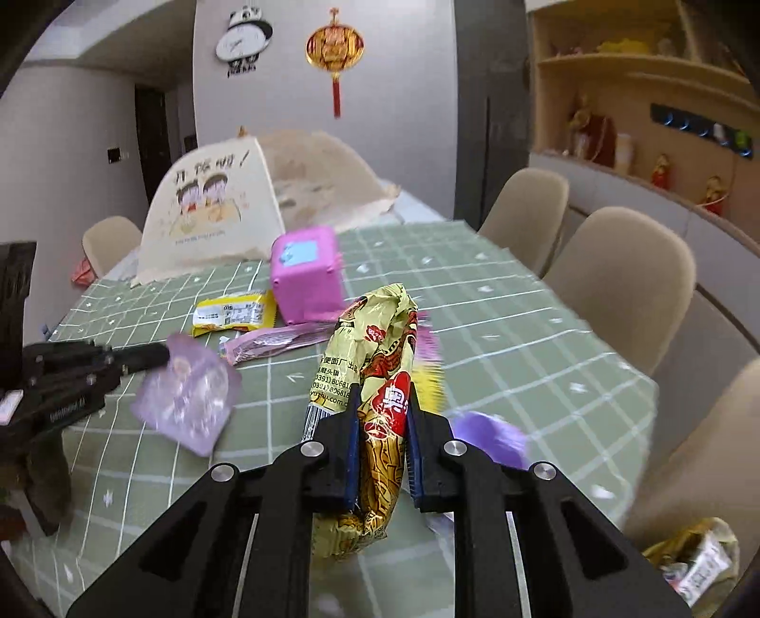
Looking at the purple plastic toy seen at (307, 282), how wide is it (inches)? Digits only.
2.8

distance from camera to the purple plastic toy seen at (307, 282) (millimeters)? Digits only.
283

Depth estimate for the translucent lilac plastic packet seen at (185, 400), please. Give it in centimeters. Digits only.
16.6

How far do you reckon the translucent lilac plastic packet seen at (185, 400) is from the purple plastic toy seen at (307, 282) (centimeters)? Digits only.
16.2

